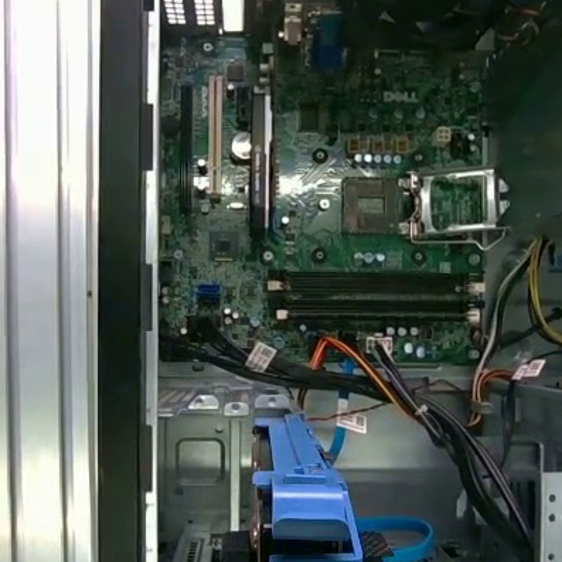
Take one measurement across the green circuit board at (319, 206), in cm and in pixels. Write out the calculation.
Physical span: about 20.1 cm
Edge pixels: (314, 338), (326, 74)
Apparent span = sqrt((326 - 314)^2 + (338 - 74)^2) = 264 px
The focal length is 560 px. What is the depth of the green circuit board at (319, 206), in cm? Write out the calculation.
Distance = focal length * physical span / apparent span = 560 * 20.1 / 264 = 42.6 cm
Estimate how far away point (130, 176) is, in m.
0.260
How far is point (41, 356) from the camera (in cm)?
43.2
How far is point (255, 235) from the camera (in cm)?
37.4
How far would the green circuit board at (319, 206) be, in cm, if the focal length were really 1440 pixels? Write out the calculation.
Distance = focal length * physical span / apparent span = 1440 * 20.1 / 264 = 109.6 cm
